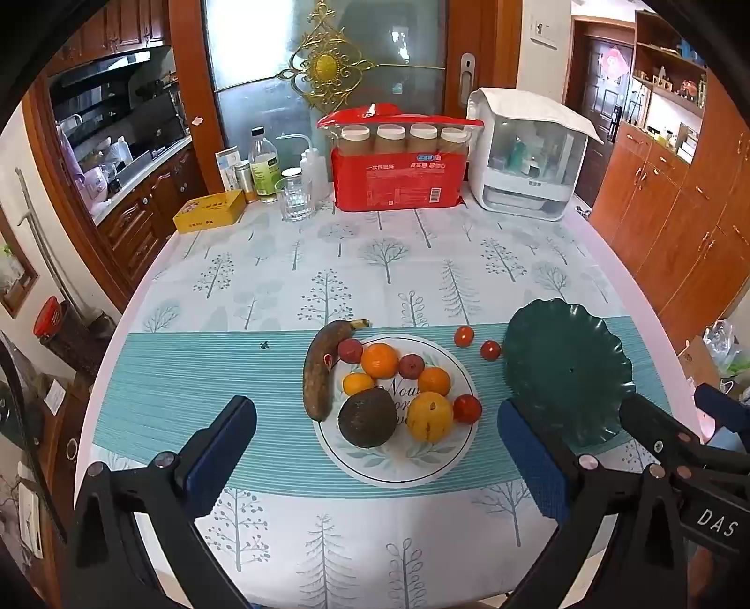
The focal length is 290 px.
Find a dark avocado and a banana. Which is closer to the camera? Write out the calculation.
Dark avocado: pixel (368, 419), depth ≈ 27.4 cm
Banana: pixel (321, 354), depth ≈ 34.7 cm
Comparison: 27.4 < 34.7
Closer: dark avocado
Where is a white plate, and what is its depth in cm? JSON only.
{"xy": [404, 462], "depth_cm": 29.2}
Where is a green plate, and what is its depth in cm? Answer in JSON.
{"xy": [568, 371], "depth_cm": 34.1}
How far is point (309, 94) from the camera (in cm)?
55.1
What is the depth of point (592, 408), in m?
0.299
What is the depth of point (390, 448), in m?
0.303
